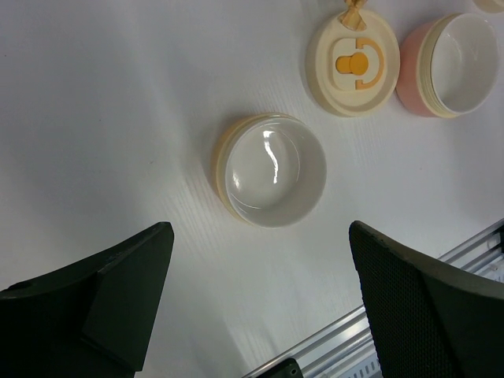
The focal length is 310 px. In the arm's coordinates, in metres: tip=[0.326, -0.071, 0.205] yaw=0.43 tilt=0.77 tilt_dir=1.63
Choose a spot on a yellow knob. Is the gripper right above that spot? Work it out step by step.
Yellow knob: at (356, 64)
Where the gripper would land: (200, 180)
Gap right in the picture ≈ 0.175 m
Gap up in the picture ≈ 0.123 m
Picture right, in the arm's axes = (cos(yaw), sin(yaw)) = (cos(0.43), sin(0.43)) = (0.909, 0.417)
Picture up, in the arm's axes = (-sin(yaw), cos(yaw)) = (-0.417, 0.909)
Move = gap right × picture right + gap up × picture up = 0.175 × (0.909, 0.417) + 0.123 × (-0.417, 0.909) = (0.108, 0.185) m
New position = tip + move = (0.326, -0.071) + (0.108, 0.185) = (0.434, 0.114) m
Length of the move = √(0.108² + 0.185²) = 0.214 m
Lined up (within 0.02 m)? 0.214 ≥ 0.02, so no
